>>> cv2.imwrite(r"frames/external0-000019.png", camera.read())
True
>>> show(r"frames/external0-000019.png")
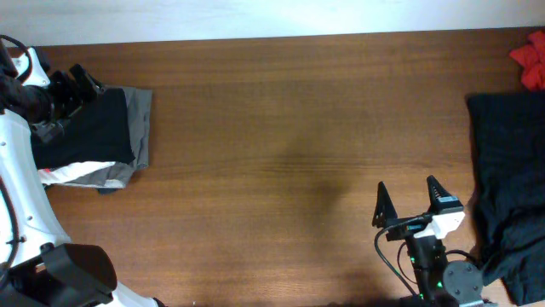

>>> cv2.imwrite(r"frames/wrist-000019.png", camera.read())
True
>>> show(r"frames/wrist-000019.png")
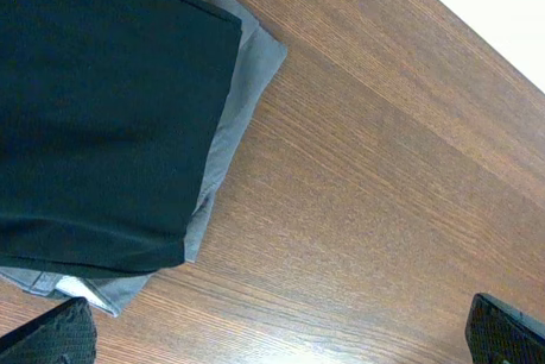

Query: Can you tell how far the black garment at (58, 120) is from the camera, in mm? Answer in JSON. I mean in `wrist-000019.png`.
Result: {"answer_mm": 220}
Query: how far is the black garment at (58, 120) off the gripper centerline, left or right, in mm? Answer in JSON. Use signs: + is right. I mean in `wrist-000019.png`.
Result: {"right_mm": -129}
